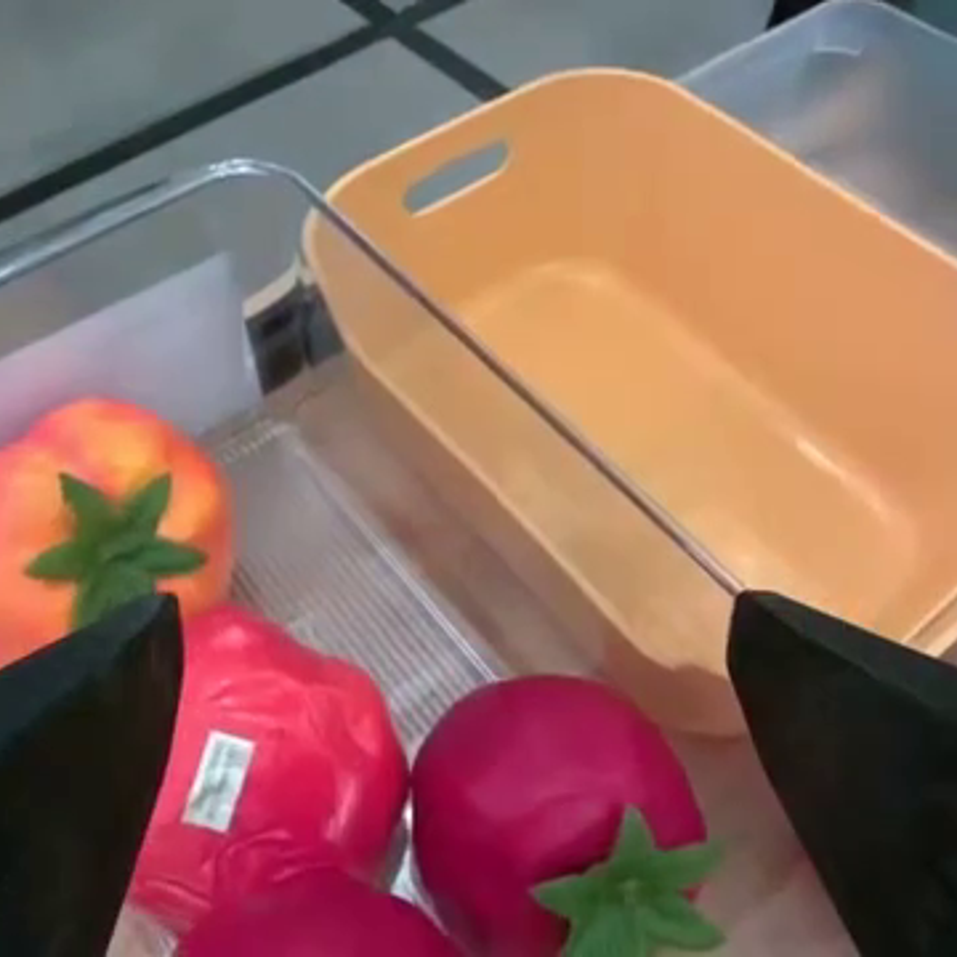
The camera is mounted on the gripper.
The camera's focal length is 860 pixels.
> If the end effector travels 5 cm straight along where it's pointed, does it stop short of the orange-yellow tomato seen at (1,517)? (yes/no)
Yes.
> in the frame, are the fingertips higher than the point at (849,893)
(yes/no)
Yes.
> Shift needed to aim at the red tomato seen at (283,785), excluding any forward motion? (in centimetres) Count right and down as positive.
-3, 7
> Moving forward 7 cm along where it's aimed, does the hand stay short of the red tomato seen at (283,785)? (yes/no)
No.
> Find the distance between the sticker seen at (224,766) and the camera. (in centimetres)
18
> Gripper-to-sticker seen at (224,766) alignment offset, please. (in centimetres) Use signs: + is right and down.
-4, 6
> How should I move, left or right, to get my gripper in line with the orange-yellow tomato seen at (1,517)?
left
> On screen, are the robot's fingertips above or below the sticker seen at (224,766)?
Above.
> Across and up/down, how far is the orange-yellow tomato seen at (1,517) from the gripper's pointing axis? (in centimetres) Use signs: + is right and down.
-10, 2
